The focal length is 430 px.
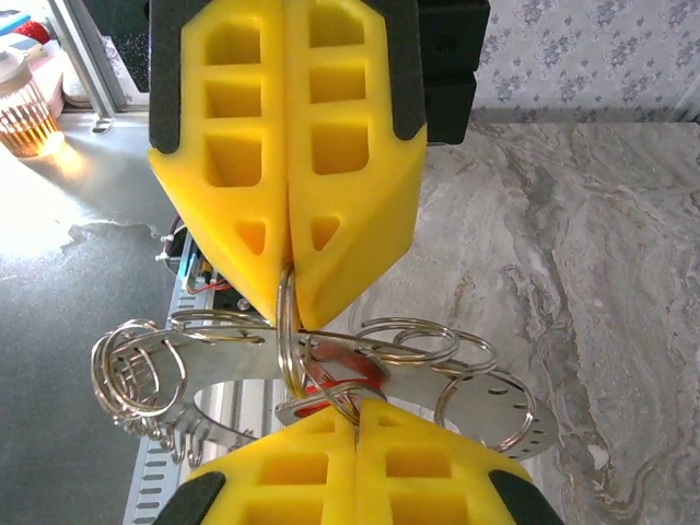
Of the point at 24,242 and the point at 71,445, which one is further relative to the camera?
the point at 24,242

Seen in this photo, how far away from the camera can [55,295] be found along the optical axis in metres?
0.48

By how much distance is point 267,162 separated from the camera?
0.08 meters

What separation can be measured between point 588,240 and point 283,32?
1.908ft

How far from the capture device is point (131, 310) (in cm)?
47.1

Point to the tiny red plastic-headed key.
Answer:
(328, 386)

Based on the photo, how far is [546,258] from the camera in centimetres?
53.9

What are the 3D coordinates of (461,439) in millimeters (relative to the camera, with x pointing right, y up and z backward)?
(19, -31, -74)

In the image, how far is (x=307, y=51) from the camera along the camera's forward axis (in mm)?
80

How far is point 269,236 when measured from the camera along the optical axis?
7.3 cm

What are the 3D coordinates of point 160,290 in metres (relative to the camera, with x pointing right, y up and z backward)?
(-0.220, -0.031, -0.489)

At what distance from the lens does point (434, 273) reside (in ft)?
1.70

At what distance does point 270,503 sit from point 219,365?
0.06 metres

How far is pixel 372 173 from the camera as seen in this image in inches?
2.94

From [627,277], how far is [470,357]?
0.24m

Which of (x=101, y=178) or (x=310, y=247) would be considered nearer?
(x=310, y=247)

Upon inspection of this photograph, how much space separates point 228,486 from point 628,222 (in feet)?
2.18

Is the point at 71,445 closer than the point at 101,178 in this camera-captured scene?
Yes
